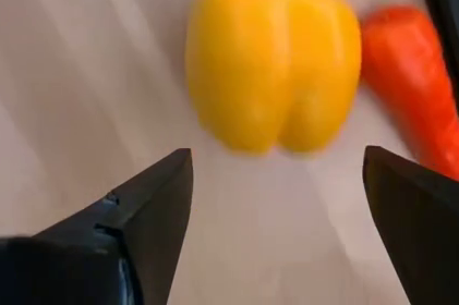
The in-plane displacement between the gripper axis and the orange-red pepper @ (x=418, y=86) amounts to 7.6 centimetres to the right and 0.7 centimetres up.
The axial distance from the jaws to the orange-red pepper @ (x=418, y=86) is 6.9 centimetres.
For pointing at the glossy yellow plastic bell pepper @ (x=272, y=65), the required shift in the wrist image is up.
